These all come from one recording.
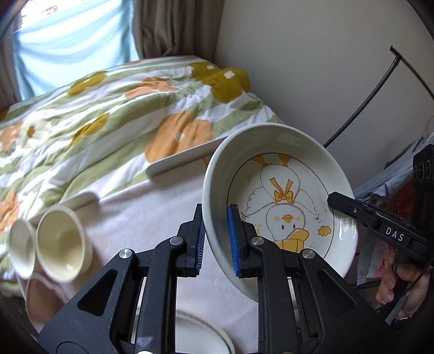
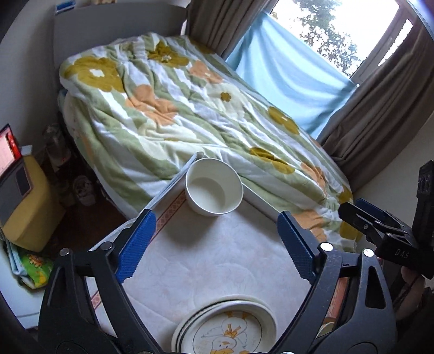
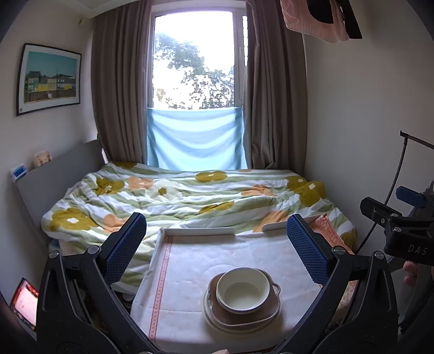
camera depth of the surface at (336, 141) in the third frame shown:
111.6 cm.
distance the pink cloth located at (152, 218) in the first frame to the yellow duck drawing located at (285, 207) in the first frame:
22.2 cm.
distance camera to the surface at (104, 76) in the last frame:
135.9 cm.
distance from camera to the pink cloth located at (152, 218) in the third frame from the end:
27.2 cm.
